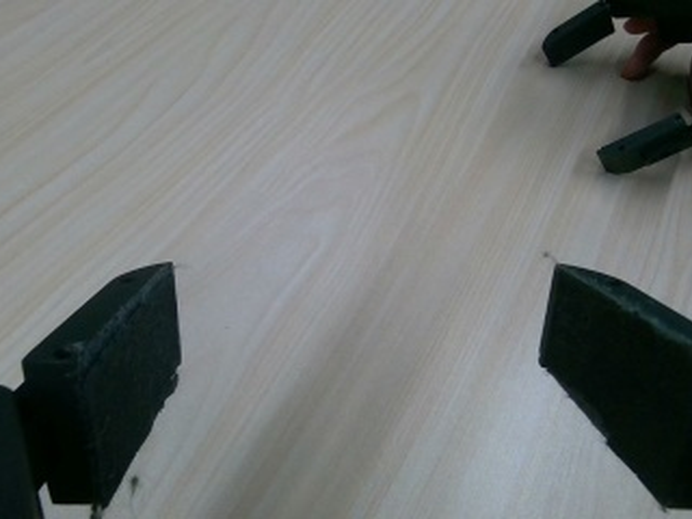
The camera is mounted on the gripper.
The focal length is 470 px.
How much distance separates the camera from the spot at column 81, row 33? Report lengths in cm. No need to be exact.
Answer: 30cm
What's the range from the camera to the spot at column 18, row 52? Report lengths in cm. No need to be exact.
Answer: 28cm
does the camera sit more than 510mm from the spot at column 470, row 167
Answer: no
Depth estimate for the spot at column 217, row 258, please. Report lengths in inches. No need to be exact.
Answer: 9in
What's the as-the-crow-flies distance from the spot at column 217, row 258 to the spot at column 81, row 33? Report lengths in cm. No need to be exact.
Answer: 20cm
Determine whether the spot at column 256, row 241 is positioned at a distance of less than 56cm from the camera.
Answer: yes
